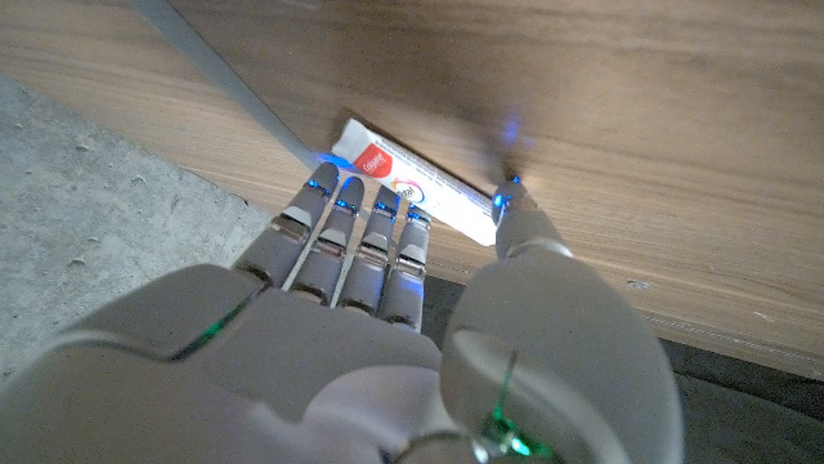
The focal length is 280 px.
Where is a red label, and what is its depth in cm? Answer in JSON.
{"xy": [374, 161], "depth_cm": 13.9}
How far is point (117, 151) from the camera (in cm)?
27.8
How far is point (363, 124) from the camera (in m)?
0.13
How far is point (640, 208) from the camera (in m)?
0.13
